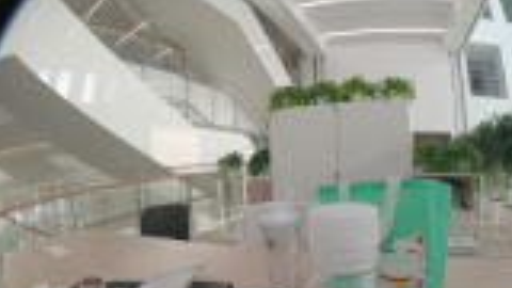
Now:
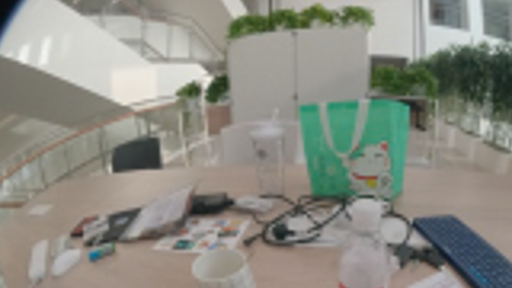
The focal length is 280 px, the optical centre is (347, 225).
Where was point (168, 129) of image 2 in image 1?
[212, 197]
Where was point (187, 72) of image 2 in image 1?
[230, 141]
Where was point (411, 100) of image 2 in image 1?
[455, 178]
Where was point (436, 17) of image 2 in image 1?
[476, 87]
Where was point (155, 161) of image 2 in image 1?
[183, 231]
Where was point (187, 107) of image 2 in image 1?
[228, 177]
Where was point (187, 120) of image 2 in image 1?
[228, 190]
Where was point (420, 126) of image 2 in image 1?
[465, 205]
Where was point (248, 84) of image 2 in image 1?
[289, 160]
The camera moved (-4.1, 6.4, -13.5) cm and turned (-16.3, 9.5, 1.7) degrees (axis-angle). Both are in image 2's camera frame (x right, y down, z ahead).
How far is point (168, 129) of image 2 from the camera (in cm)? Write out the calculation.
Match in image 1: (212, 197)
Lens distortion: too large to triangulate
Estimated depth ~ 398.6 cm
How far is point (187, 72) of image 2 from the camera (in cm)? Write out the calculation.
Match in image 1: (230, 141)
Lens distortion: too large to triangulate
Estimated depth ~ 413.6 cm
